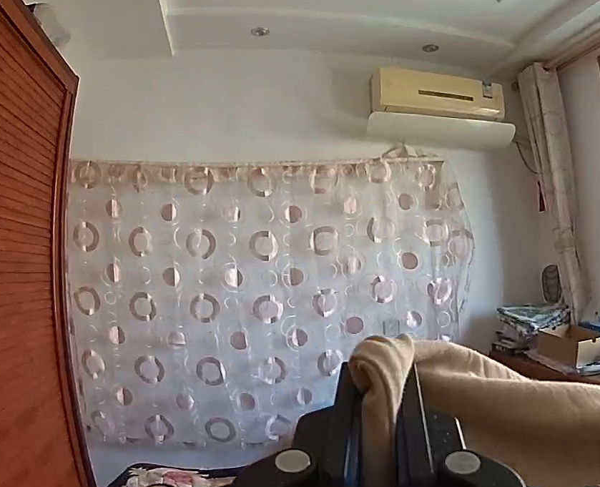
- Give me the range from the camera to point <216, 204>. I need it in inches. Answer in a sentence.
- The depth of point <216, 204> is 84.4 inches.
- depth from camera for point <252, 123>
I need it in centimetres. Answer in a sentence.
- Point <252, 123> lies at roughly 223.1 centimetres from the camera.
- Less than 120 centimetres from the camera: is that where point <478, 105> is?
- no
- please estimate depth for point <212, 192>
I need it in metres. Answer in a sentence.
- Point <212, 192> appears at a camera distance of 2.147 metres.
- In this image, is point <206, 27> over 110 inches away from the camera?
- no
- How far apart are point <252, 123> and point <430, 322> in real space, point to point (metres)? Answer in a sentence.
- Point <252, 123> and point <430, 322> are 1.410 metres apart.
